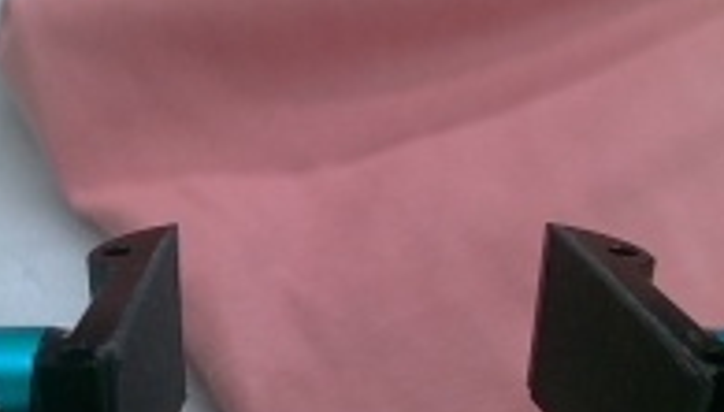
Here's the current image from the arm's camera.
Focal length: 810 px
Compute the depth of the surface at (517, 87) in camera coordinates. (in inches) -> 7.3 inches
Figure out whether the surface at (540, 361) or the surface at (380, 38) is nearer the camera. -> the surface at (540, 361)
The surface at (488, 124) is how far from the camera? (in inches) -> 7.0 inches
Compare the depth of the surface at (399, 335) and the surface at (439, 109); which is closer to the camera? -> the surface at (399, 335)
At what distance from the camera does the surface at (116, 220) appear? (in inches) -> 5.4 inches
How far is the surface at (439, 109) located from the surface at (399, 335)? (in inches) -> 2.3 inches
